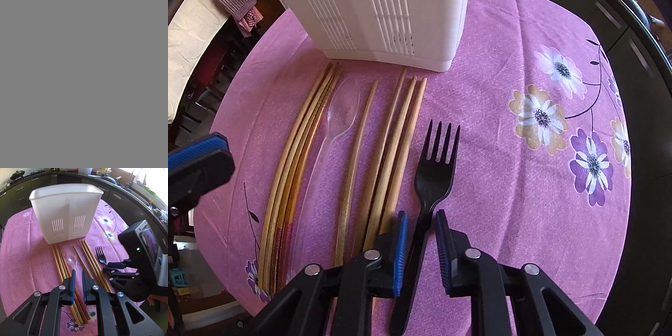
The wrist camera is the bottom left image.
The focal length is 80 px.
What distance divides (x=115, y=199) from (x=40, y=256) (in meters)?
0.757

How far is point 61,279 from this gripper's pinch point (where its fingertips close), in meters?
0.082

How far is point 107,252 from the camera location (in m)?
0.251

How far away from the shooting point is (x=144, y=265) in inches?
2.96

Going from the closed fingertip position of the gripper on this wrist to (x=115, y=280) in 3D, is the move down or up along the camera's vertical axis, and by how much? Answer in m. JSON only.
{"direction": "down", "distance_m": 0.019}

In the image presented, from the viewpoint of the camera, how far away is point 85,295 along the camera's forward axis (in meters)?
0.073

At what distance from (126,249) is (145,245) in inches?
1.02

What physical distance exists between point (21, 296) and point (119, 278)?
251 mm

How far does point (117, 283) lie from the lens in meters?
0.127

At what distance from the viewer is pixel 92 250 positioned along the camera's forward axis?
0.802 ft

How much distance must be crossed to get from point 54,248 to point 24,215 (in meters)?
0.264

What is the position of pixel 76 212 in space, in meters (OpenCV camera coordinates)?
(-0.014, -0.083, 0.155)

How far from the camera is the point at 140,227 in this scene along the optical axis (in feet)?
0.278

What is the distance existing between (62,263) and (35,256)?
8.6cm

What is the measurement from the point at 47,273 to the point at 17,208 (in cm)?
166.4

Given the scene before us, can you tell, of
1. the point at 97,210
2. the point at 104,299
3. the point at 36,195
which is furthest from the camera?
the point at 97,210

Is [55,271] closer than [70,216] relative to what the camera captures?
No

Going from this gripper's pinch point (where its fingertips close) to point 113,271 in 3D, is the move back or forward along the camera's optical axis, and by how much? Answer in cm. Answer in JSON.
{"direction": "forward", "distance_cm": 4.0}

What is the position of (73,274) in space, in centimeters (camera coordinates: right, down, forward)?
(-1.4, 3.1, 10.8)

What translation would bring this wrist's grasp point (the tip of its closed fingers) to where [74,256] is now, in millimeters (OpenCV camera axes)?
(-16, -22, 95)

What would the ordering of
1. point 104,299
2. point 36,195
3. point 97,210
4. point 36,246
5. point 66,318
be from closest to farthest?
point 104,299, point 36,195, point 66,318, point 36,246, point 97,210

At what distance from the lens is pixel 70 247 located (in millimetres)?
236

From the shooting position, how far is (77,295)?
0.177 m

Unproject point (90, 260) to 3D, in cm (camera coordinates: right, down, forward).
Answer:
(1.8, 2.5, 22.7)

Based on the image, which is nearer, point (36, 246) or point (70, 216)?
point (70, 216)

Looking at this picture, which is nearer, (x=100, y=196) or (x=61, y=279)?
(x=100, y=196)

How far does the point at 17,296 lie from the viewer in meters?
0.138
